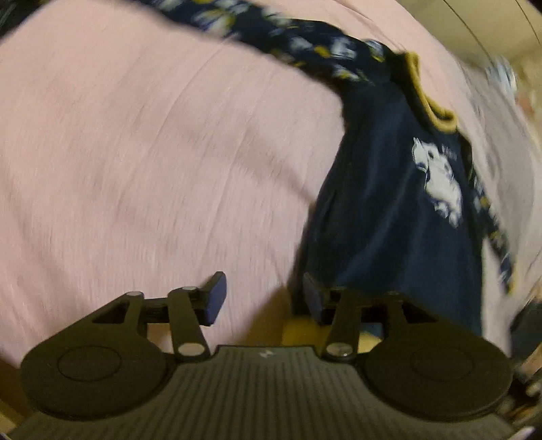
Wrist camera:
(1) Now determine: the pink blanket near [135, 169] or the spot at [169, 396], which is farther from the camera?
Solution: the pink blanket near [135, 169]
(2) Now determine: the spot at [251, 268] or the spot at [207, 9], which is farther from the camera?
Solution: the spot at [207, 9]
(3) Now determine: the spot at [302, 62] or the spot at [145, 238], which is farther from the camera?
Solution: the spot at [302, 62]
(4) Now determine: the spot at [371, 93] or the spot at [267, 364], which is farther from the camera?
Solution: the spot at [371, 93]
